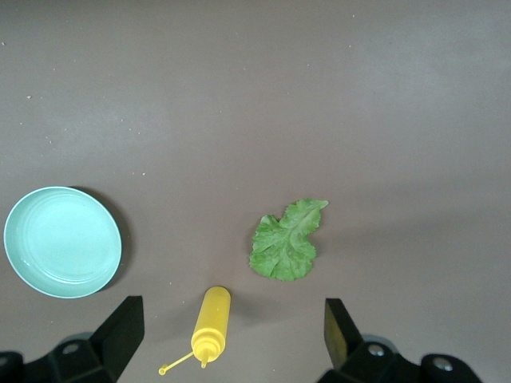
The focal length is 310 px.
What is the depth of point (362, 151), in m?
0.522
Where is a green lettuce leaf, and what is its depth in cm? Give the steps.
Location: (283, 254)
Edges: (277, 278), (294, 203)
Apparent span = √((294 − 277)² + (278 − 203)²) = 77 px
Real span ≈ 13.8 cm
Depth = focal length × real span ÷ apparent span = 310 × 13.8 ÷ 77 = 55.6 cm
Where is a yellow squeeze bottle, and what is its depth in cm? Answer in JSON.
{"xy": [210, 333], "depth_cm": 42.3}
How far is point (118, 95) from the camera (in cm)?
50.7
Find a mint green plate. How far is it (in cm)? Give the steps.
Location: (61, 235)
Edges: (62, 187), (62, 298)
Apparent span = 298 − 187 = 111 px
Real span ≈ 19.6 cm
Depth = focal length × real span ÷ apparent span = 310 × 19.6 ÷ 111 = 54.7 cm
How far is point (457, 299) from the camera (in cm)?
56.4
